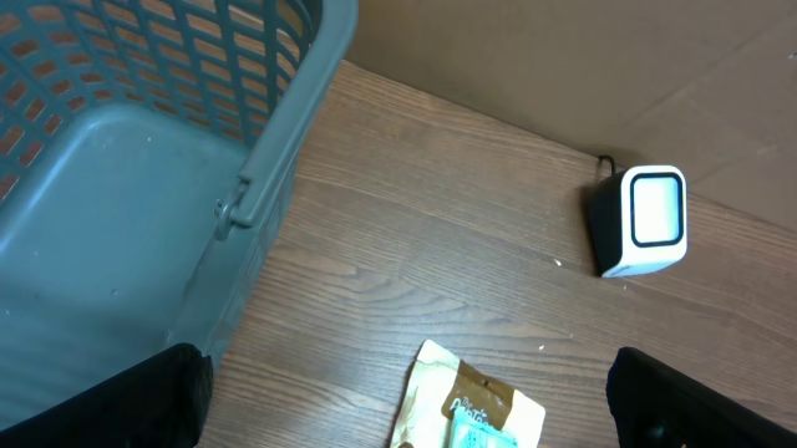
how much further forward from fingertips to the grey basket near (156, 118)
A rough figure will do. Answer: around 36 centimeters
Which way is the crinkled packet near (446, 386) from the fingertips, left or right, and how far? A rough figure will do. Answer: right 5 centimeters
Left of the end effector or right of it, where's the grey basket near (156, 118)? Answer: left
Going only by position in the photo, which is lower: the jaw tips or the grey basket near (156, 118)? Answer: the jaw tips
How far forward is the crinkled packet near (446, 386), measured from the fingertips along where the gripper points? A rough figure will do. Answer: around 23 centimeters
